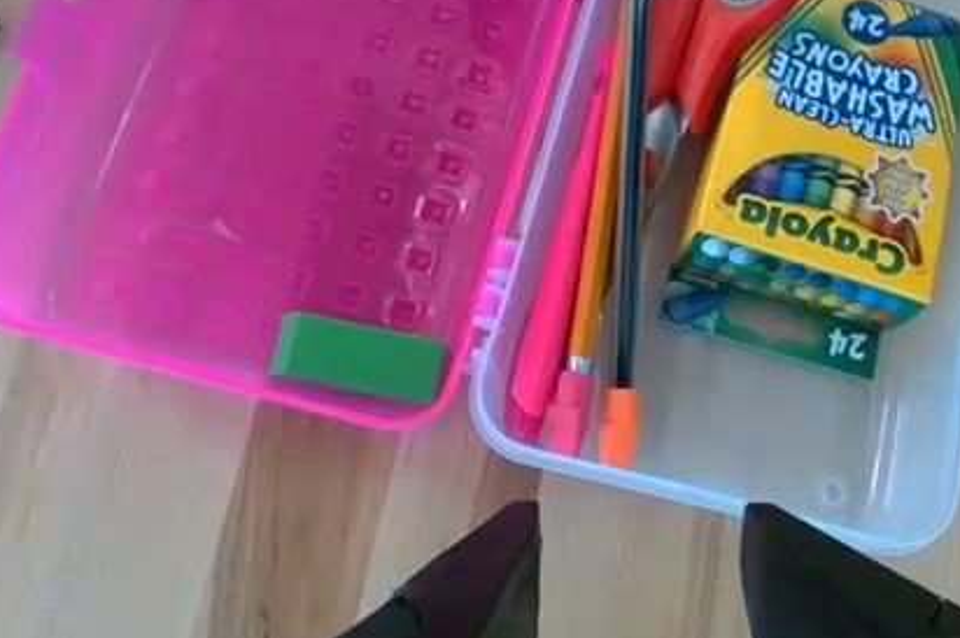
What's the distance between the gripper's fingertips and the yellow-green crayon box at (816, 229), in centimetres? 13.8 centimetres
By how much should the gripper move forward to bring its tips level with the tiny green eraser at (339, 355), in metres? 0.112 metres
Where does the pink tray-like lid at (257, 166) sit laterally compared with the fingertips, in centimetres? 11.4 centimetres left
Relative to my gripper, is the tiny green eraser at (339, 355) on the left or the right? left
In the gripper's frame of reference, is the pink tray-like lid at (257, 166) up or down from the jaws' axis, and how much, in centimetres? 4.7 centimetres up
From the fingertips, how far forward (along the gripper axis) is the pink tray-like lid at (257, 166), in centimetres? 15.1 centimetres
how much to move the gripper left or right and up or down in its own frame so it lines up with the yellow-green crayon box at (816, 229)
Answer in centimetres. 5.5 centimetres right, 3.1 centimetres up
